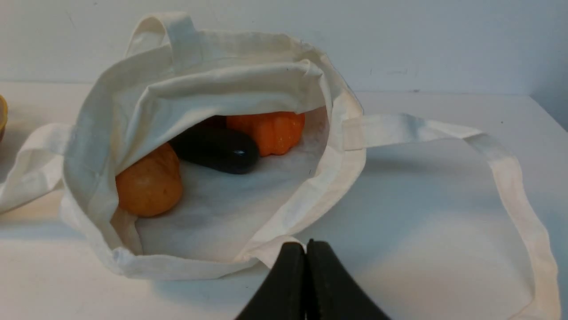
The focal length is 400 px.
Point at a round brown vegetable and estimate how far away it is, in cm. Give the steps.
Position in the image: (148, 182)
Edge pixels: (120, 207), (179, 168)
Size in the image = sqrt((179 - 120)^2 + (207 - 168)^2) = 71 px
True size: about 5.8 cm
Depth = focal length * true size / size in the image = 400 * 5.8 / 71 = 32.7 cm
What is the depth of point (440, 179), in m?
0.408
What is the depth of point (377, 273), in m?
0.303
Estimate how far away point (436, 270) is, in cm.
31.0
